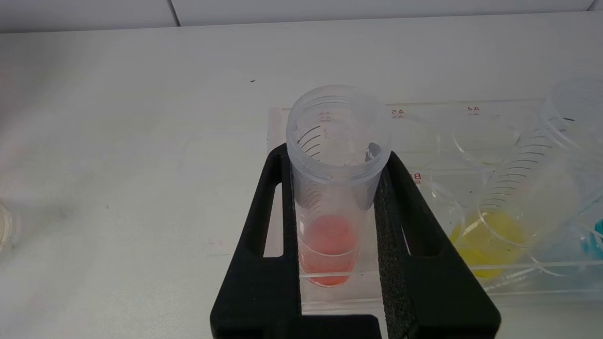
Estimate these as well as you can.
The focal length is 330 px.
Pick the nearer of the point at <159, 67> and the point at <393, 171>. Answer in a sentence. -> Checking the point at <159, 67> against the point at <393, 171>, the one with less depth is the point at <393, 171>.
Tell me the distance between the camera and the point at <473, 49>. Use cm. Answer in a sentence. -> Relative to the camera, the point at <473, 49> sits at a depth of 29.7 centimetres.
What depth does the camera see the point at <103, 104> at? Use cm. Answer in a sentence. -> The image puts the point at <103, 104> at a depth of 27.1 centimetres.
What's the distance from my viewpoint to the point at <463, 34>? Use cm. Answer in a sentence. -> In this image, the depth of the point at <463, 34> is roughly 30.8 centimetres.
